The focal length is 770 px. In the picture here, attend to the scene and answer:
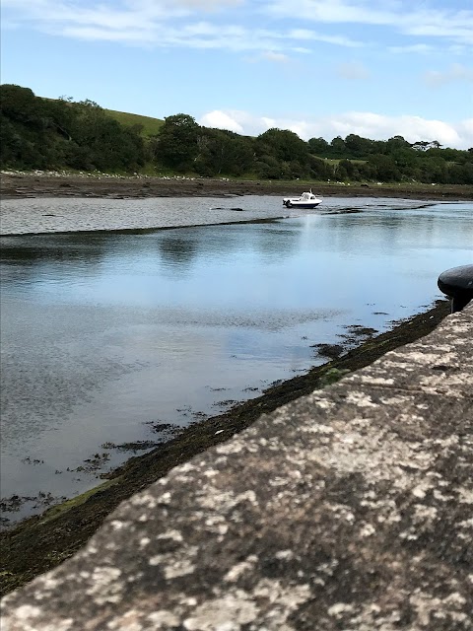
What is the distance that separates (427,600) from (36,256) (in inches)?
1023

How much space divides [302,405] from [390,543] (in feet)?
2.17

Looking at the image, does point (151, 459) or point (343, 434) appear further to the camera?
point (151, 459)

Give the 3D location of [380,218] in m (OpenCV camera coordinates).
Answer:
(11.75, -7.90, 62.94)

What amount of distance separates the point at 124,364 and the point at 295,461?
34.0 feet

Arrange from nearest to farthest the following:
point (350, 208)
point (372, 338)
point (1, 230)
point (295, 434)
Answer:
point (295, 434) < point (372, 338) < point (1, 230) < point (350, 208)

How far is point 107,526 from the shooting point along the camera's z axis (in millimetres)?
1625

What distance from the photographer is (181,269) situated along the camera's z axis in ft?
82.2

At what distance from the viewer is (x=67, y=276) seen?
2192 centimetres

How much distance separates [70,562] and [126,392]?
9151mm

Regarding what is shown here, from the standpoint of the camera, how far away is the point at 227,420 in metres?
8.95

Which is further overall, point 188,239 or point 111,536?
point 188,239

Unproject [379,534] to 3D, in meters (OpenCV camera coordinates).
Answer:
(0.32, 0.49, 1.72)

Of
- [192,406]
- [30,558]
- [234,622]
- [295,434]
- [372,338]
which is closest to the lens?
[234,622]

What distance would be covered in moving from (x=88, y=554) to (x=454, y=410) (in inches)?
52.3

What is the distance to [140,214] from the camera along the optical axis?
178 ft

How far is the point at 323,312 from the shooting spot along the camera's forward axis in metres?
18.2

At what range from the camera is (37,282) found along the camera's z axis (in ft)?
66.9

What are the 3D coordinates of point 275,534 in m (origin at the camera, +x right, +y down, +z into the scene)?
(0.08, 0.47, 1.65)

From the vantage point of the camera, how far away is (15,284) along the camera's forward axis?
65.1 feet

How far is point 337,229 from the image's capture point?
161 feet

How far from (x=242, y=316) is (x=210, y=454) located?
1500 cm

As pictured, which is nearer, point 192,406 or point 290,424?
point 290,424
